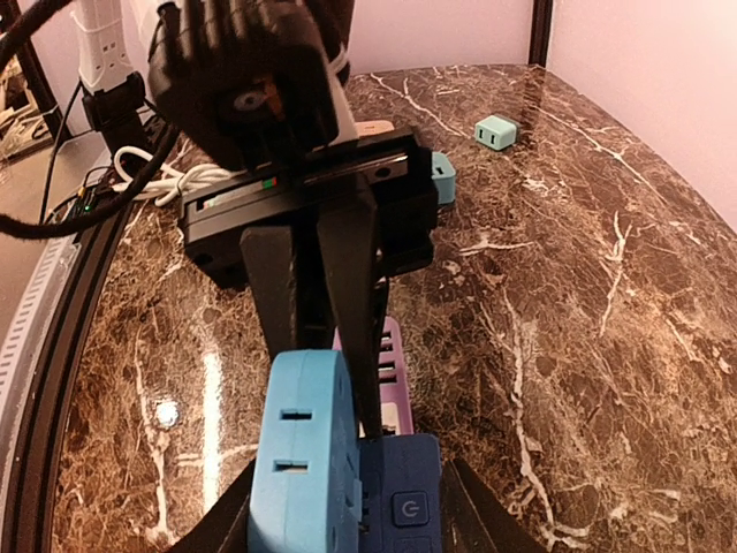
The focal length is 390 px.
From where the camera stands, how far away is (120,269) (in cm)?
35.4

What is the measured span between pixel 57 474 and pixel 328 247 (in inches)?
11.12

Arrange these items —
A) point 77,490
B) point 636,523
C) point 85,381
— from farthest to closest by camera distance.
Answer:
point 85,381 → point 77,490 → point 636,523

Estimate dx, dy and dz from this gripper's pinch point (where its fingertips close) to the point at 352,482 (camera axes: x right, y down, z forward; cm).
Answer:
(-0.2, 0.4, 0.4)

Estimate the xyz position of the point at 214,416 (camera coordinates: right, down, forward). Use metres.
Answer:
(-0.097, 0.095, 0.246)

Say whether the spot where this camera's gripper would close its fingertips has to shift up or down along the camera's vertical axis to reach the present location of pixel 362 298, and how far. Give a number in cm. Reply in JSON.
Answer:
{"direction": "up", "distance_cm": 4.5}

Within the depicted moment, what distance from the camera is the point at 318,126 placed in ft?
0.313

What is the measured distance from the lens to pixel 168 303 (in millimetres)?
318

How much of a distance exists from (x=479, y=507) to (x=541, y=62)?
871mm

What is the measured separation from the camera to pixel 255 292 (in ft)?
0.410

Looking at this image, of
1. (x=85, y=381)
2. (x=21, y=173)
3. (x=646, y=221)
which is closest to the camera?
(x=85, y=381)

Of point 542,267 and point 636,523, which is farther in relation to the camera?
point 542,267

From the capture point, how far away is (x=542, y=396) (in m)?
0.235

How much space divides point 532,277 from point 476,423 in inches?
5.40

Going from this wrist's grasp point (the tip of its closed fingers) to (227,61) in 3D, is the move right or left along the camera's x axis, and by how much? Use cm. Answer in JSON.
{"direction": "left", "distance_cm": 2.4}

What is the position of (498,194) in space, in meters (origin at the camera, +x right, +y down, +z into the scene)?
(0.143, -0.085, 0.379)

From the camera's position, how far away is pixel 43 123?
736 millimetres

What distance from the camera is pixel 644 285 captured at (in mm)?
285

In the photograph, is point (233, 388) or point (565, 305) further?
point (565, 305)

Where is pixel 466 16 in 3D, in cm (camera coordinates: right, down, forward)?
(20.9, -49.8, 62.2)

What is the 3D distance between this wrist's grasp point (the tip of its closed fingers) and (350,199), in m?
0.085

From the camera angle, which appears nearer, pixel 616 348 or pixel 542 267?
pixel 616 348

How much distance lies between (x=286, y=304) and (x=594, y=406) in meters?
0.223

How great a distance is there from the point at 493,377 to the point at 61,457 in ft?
1.072

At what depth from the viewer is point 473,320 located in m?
0.282

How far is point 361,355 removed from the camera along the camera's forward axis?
120 millimetres

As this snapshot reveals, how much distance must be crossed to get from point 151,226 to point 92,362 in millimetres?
173
